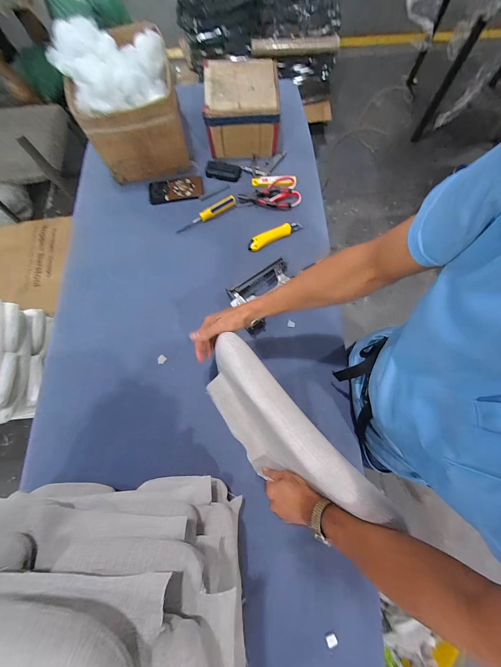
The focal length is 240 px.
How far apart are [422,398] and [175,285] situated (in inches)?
23.35

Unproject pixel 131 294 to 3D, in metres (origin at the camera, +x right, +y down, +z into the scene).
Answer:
(-0.315, -0.104, 0.644)

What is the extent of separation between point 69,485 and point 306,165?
1054 millimetres

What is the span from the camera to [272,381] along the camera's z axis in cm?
39.7

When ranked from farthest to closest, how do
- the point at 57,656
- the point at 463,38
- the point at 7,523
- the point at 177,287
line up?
the point at 463,38 > the point at 177,287 > the point at 7,523 > the point at 57,656

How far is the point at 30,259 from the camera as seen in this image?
140.5 centimetres

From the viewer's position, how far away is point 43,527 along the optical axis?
32.8 centimetres

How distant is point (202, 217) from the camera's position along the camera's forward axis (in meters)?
0.714

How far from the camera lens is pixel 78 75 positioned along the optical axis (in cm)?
57.8

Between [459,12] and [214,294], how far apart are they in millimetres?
2539

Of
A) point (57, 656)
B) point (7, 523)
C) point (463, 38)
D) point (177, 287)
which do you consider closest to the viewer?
point (57, 656)

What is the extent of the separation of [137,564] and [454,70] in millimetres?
2402

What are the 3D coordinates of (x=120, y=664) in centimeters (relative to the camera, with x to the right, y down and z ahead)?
(-9.0, 22.9, 16.8)

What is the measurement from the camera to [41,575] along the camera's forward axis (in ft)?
0.800

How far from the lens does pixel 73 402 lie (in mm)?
580

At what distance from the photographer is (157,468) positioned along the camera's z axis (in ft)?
1.685

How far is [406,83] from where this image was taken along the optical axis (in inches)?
73.95

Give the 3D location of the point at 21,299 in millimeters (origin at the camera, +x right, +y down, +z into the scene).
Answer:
(-1258, -185, 1337)

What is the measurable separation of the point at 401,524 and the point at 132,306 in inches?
27.33

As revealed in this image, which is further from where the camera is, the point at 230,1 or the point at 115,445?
the point at 230,1

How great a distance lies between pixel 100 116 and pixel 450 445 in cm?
94.2

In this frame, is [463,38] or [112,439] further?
[463,38]

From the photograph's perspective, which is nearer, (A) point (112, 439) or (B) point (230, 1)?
(A) point (112, 439)
